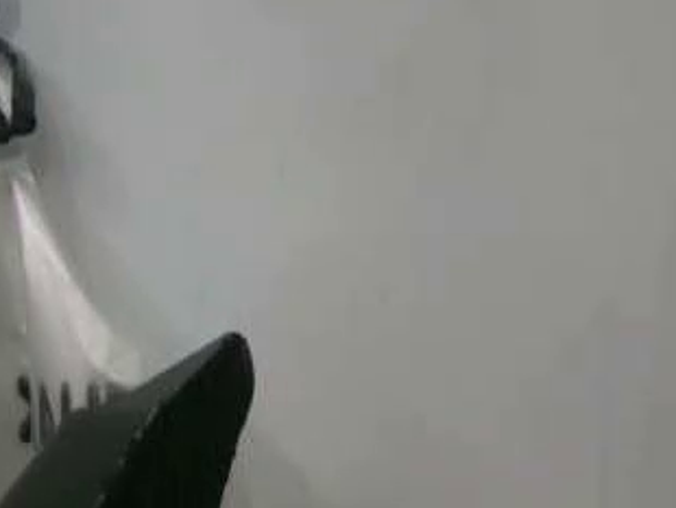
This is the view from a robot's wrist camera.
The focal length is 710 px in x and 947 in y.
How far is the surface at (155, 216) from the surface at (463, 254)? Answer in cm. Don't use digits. twenty centimetres
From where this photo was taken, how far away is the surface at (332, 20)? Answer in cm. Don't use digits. forty-eight centimetres
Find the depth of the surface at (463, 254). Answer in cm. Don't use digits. forty-seven centimetres
